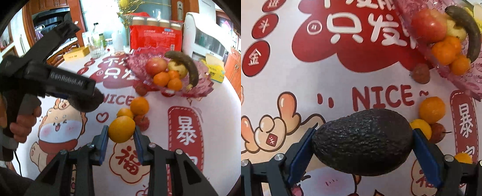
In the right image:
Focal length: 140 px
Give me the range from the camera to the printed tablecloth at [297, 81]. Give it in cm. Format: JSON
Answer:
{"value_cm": 16.2}
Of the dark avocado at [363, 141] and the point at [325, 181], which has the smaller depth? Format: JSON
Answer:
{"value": "dark avocado at [363, 141]"}
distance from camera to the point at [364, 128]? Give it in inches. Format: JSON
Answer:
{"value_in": 3.4}
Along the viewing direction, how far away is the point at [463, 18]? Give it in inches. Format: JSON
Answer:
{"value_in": 6.5}
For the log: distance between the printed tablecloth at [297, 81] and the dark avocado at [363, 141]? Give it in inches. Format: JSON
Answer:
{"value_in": 4.9}
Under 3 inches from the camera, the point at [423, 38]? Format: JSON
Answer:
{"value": false}
